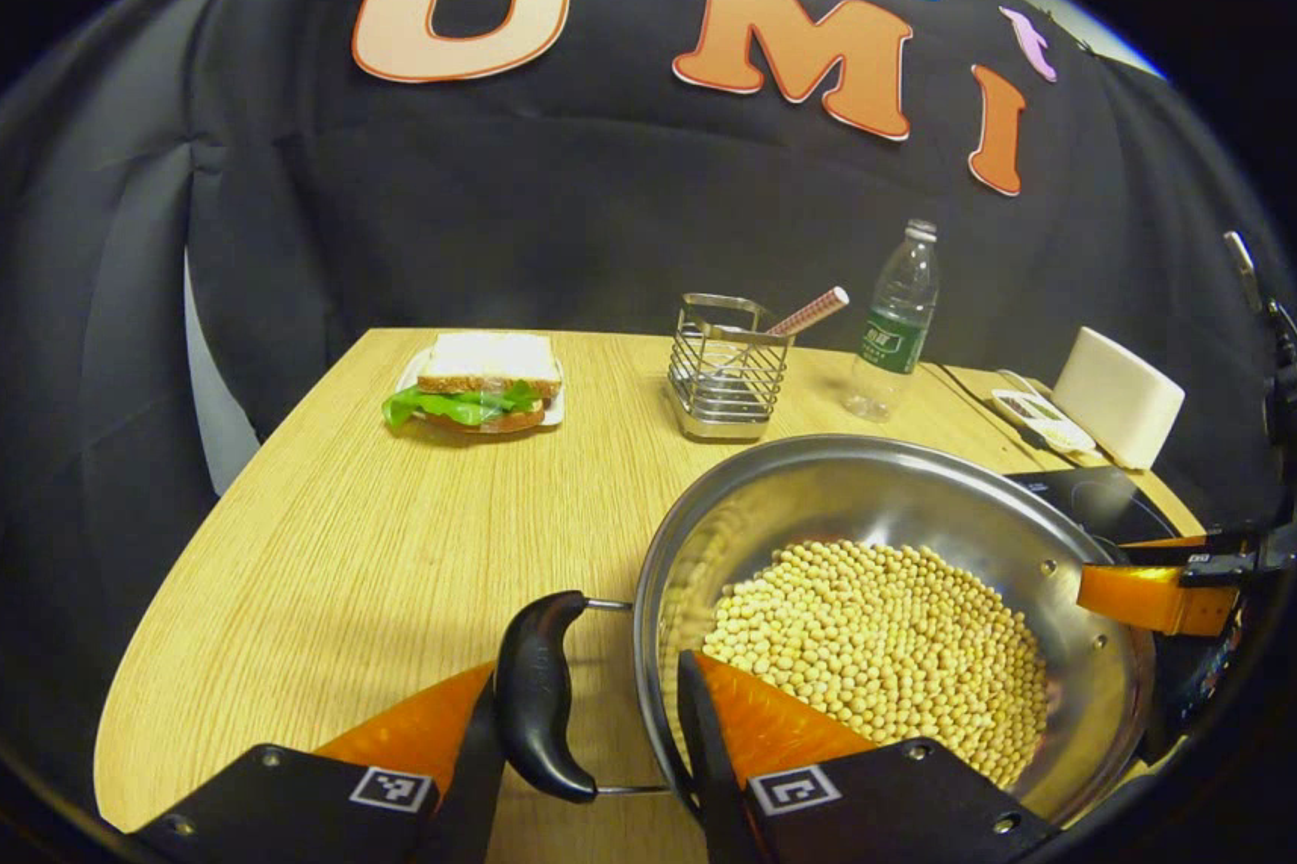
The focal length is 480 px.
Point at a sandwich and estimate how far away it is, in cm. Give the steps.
Location: (488, 374)
Opposite edges: (416, 379), (560, 385)
Size in pixels = sqrt((560 - 416)^2 + (385 - 379)^2) = 144 px
True size ≈ 10.4 cm
Depth = focal length * true size / size in pixels = 480 * 10.4 / 144 = 34.7 cm
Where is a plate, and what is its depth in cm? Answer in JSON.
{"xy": [556, 419], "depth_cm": 37.0}
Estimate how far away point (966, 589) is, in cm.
20.3
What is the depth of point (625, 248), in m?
0.587
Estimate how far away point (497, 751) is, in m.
0.092
